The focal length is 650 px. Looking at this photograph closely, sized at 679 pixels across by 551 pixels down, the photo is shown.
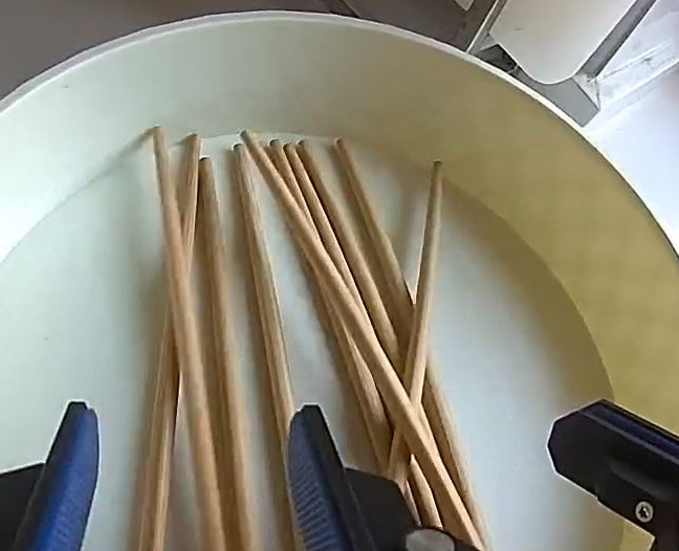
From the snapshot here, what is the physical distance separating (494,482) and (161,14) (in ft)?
0.889

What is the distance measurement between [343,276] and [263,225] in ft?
0.115

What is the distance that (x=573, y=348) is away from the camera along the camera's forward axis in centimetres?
26.3

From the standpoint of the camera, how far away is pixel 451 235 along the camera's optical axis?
0.266 m

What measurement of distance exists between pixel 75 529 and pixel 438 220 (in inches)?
7.66

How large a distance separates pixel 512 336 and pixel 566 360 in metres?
0.028

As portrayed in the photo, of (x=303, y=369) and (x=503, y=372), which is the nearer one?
(x=303, y=369)

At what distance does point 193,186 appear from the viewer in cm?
23.2

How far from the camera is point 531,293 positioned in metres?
0.268

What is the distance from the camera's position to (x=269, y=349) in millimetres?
214

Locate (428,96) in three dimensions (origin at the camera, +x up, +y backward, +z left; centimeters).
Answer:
(7.0, -24.7, -3.7)

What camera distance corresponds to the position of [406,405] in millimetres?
213

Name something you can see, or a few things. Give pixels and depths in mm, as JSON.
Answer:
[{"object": "pale wooden chopsticks", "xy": [231, 396], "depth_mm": 204}]

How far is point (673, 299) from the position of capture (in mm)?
232

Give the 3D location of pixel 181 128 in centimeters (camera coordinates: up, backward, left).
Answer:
(5.6, -23.3, 5.9)

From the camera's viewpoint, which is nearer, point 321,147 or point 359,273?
point 359,273

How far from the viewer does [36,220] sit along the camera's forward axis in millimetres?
207

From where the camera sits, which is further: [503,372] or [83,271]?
[503,372]
